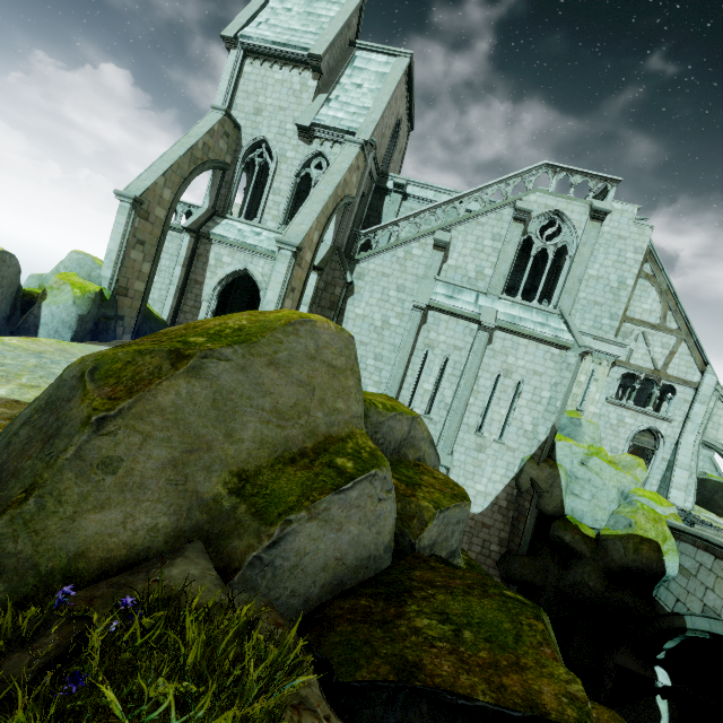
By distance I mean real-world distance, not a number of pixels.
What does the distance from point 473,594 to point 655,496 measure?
13933 millimetres

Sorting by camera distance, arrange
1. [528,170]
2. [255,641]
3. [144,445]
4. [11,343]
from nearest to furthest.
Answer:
[255,641] → [144,445] → [11,343] → [528,170]

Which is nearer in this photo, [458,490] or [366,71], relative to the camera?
[458,490]

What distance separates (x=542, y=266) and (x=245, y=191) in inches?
734

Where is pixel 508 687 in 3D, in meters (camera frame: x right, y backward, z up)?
(1.28, -3.14, -2.83)

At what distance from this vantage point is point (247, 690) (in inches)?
94.4

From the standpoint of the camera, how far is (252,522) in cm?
412

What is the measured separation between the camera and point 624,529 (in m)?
13.4

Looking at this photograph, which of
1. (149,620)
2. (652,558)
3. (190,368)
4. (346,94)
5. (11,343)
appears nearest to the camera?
(149,620)

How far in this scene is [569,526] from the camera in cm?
1445

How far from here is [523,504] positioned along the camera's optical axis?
16.0m

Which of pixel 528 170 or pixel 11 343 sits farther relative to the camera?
pixel 528 170

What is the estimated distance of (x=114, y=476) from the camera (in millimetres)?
3891

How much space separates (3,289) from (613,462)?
2360 cm

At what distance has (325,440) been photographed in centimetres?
577

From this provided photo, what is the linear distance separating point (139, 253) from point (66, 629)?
52.5 feet

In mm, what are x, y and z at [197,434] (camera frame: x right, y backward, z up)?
(-2071, -4555, -918)

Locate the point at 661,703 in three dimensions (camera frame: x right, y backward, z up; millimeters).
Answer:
(10533, -12695, -12001)

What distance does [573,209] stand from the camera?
16781 mm

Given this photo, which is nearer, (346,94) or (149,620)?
(149,620)

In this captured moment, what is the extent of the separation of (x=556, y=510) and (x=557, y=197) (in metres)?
14.1

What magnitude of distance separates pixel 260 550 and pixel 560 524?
48.7ft

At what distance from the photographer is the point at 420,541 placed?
6.37m
